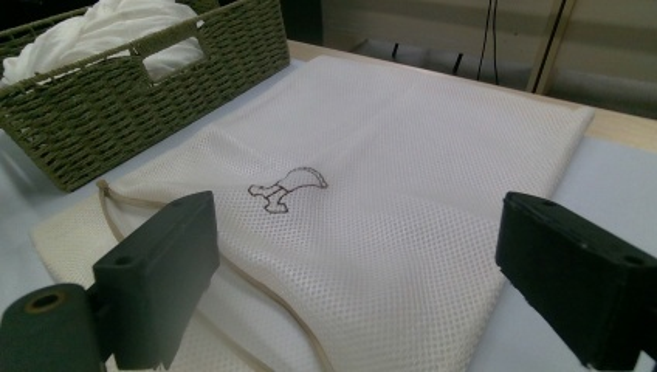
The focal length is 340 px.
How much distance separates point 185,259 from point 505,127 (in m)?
0.374

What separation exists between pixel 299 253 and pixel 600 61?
1490 millimetres

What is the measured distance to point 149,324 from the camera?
6.4cm

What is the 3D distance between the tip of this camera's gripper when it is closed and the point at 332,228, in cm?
18.0

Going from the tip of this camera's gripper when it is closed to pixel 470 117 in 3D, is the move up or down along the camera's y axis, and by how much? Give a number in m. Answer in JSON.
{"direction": "up", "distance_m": 0.086}

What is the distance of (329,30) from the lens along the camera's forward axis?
1.708m

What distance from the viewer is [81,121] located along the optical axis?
0.366 metres

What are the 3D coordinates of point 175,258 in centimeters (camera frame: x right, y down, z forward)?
(-3.3, 1.6, 7.3)

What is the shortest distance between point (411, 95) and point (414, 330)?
313 millimetres

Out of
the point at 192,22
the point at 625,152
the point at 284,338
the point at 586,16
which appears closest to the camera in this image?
the point at 284,338

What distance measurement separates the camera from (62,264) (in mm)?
289

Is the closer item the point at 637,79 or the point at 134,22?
the point at 134,22

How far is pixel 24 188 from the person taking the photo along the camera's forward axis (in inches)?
15.56

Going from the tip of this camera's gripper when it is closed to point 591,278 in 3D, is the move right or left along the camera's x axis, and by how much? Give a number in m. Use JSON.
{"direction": "right", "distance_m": 0.043}

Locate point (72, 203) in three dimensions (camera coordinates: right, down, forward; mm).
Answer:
(-282, 20, 368)

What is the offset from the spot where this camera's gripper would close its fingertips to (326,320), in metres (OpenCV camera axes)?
(-0.010, 0.085, 0.117)

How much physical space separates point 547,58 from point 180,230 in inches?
63.45

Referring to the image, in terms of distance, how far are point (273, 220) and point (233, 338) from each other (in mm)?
104

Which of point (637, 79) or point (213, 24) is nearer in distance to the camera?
point (213, 24)

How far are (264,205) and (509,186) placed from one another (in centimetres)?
22.3

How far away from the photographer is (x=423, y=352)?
206 mm

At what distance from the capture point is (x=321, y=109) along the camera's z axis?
1.447ft

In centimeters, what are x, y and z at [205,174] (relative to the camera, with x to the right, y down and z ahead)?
(-13.4, -1.2, 36.8)

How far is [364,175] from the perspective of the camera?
0.337m

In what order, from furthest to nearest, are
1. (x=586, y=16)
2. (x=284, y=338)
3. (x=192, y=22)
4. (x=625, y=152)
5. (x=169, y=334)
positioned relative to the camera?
(x=586, y=16) → (x=192, y=22) → (x=625, y=152) → (x=284, y=338) → (x=169, y=334)

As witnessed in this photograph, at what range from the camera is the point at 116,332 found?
0.064 metres
